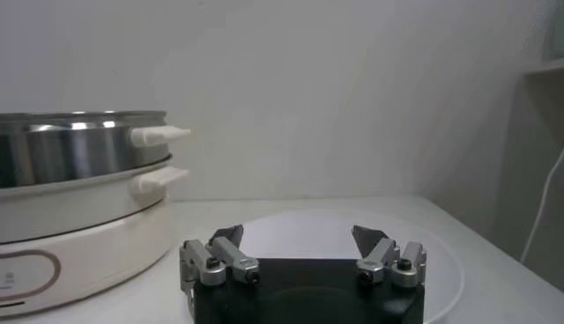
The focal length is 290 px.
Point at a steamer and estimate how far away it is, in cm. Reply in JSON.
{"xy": [79, 211], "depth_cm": 32.0}
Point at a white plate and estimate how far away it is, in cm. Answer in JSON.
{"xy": [291, 231], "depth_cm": 48.5}
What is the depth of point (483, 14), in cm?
59.4
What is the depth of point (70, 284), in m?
0.319
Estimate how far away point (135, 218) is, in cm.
36.9
